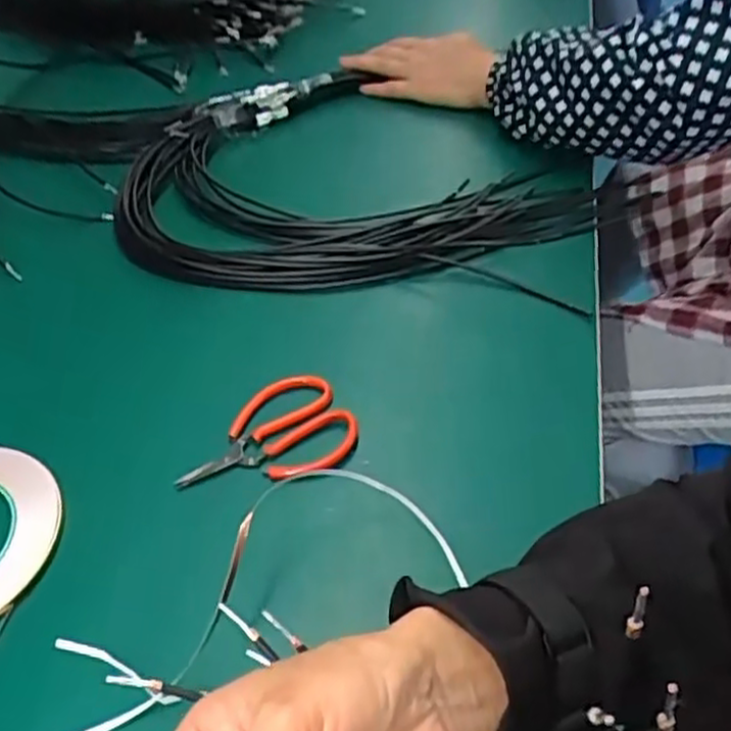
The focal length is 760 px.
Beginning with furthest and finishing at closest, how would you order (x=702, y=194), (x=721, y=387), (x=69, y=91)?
(x=702, y=194)
(x=69, y=91)
(x=721, y=387)

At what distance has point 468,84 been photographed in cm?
74.1

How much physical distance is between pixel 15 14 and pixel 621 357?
855 mm

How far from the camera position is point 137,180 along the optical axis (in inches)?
27.53

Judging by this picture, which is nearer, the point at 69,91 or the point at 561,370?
the point at 561,370

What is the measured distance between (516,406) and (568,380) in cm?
4.0

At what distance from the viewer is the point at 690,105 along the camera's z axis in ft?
1.763

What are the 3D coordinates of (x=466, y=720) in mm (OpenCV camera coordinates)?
(37, 130, 278)

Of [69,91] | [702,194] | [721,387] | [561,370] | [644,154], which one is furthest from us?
[702,194]

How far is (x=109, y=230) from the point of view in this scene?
649mm

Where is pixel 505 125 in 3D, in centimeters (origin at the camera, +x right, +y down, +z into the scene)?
(12.5, -21.5, 67.5)

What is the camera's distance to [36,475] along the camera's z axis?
0.481 metres

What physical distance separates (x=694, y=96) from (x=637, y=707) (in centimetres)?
41.4

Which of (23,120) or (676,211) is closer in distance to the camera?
(23,120)

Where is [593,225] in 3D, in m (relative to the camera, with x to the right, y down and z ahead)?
(0.182, -0.112, 0.603)

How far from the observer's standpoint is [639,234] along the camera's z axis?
1.073m

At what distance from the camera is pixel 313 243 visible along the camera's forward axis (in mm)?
606

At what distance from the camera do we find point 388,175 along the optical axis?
2.558 feet

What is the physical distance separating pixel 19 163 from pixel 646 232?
80.7cm

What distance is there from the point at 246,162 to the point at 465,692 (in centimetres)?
61.5

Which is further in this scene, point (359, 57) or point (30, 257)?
point (359, 57)

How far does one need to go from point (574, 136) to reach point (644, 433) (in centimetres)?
33.8

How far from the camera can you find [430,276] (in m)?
0.583
